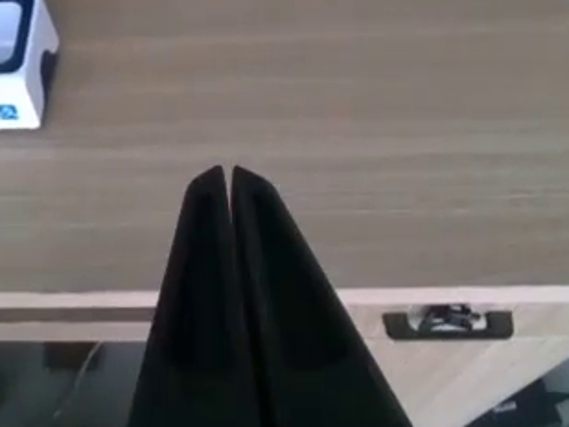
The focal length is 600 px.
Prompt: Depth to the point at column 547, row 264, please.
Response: Around 18.0 inches.

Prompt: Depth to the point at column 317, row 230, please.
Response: Around 17.7 inches.

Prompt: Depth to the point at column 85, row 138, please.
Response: Around 18.7 inches.

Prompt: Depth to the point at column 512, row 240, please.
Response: Around 18.2 inches.

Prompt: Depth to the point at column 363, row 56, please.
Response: Around 21.4 inches.

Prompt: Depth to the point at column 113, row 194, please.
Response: Around 17.7 inches.

